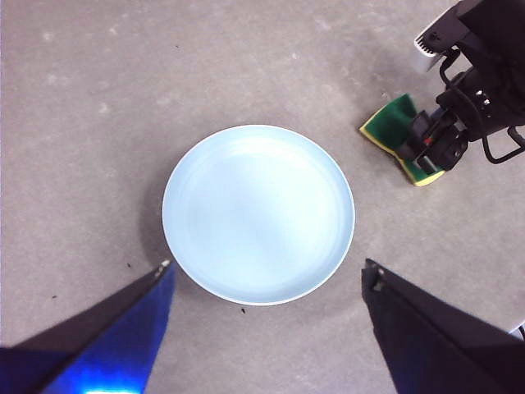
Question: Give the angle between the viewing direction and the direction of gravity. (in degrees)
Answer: 24

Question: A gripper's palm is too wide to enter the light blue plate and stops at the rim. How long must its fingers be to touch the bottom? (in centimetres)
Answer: 2.0

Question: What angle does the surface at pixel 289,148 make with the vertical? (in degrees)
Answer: 56

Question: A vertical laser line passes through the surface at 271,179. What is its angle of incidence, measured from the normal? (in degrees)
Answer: 1

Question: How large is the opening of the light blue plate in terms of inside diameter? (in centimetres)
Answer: 19.1

